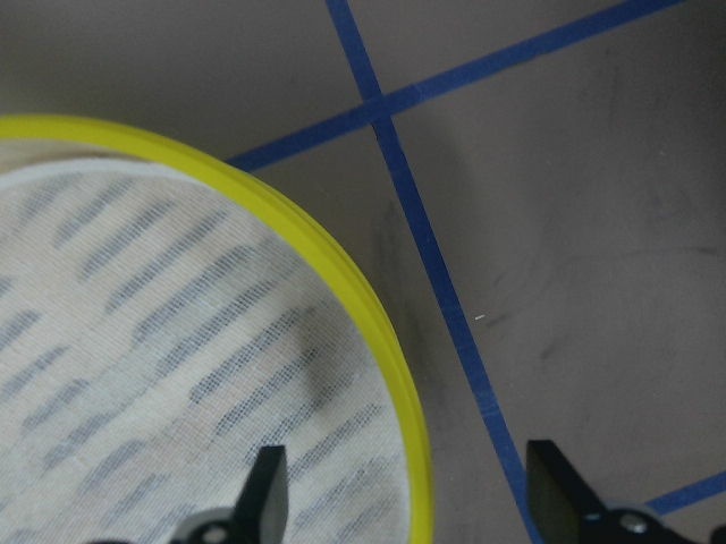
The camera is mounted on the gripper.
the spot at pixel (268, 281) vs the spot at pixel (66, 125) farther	The spot at pixel (268, 281).
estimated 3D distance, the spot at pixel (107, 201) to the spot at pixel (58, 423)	7.8cm.
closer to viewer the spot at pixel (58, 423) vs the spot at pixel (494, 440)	The spot at pixel (58, 423).
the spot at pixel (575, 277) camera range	26.3cm.
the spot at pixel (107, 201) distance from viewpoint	17.4cm.
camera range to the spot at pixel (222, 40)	25.8cm.
